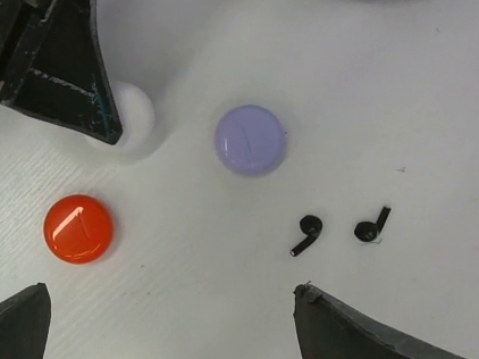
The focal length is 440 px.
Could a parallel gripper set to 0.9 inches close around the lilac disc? No
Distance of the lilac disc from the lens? 12.1 inches
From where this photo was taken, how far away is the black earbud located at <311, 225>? 12.6 inches
